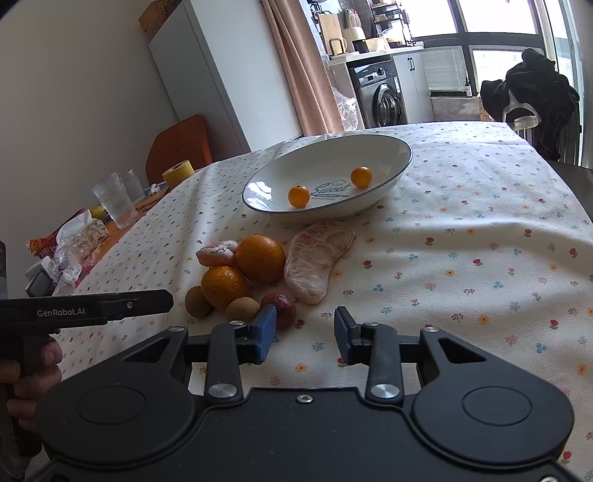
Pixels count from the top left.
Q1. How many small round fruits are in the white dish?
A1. There are two small round fruits in the white dish.

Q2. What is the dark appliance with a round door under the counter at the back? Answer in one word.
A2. Washer

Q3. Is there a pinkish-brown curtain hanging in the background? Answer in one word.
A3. Yes

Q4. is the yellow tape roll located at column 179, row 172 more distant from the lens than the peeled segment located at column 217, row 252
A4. yes

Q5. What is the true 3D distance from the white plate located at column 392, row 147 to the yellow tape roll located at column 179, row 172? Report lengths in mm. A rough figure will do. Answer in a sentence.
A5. I'd say 511 millimetres.

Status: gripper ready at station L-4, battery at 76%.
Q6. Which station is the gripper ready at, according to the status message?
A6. The gripper is ready at station L-4.

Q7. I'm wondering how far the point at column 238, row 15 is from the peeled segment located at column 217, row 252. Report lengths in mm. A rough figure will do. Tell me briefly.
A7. About 1205 millimetres, straight-line.

